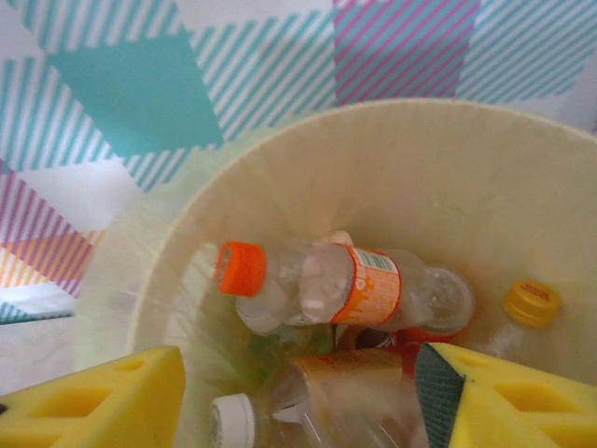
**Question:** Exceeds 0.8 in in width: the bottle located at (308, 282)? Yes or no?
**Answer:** yes

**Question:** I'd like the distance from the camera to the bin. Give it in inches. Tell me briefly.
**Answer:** About 9.5 in.

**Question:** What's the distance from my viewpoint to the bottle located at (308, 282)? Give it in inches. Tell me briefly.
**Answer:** 8.9 in or so.

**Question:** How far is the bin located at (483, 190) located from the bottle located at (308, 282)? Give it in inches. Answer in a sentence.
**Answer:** The distance is about 5.2 in.

